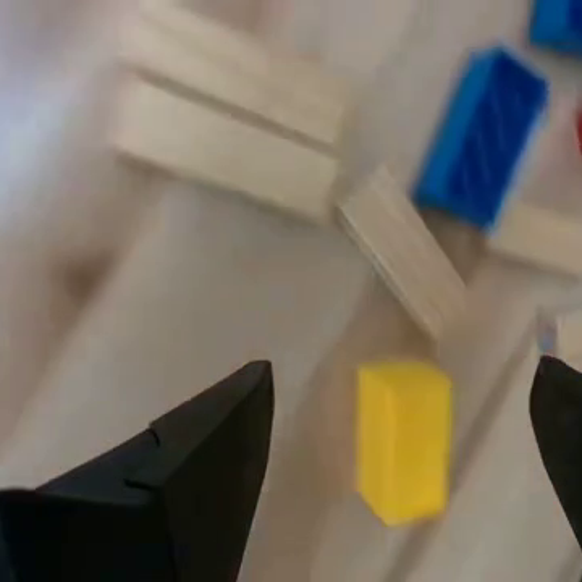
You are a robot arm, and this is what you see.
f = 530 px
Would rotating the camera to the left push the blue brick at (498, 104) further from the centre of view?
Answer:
yes
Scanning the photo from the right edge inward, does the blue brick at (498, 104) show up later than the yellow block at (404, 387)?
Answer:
no
